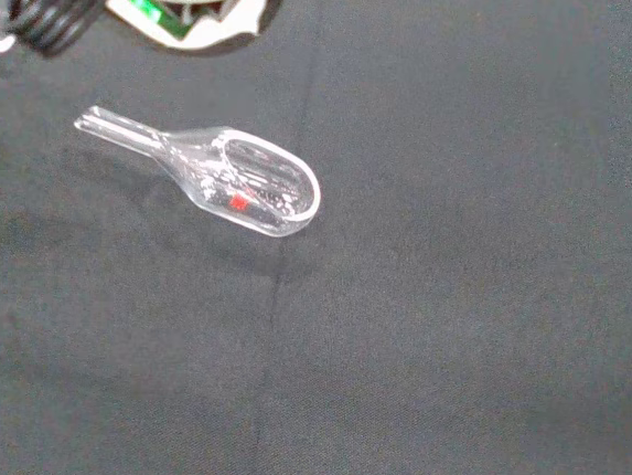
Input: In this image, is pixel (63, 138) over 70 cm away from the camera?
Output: No.
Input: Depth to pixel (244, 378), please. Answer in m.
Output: 0.248
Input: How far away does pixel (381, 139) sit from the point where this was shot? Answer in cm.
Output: 34.1
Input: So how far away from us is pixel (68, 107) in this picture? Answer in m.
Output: 0.305
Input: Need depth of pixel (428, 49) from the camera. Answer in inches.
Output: 15.6
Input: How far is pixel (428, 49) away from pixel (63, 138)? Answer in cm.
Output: 21.3
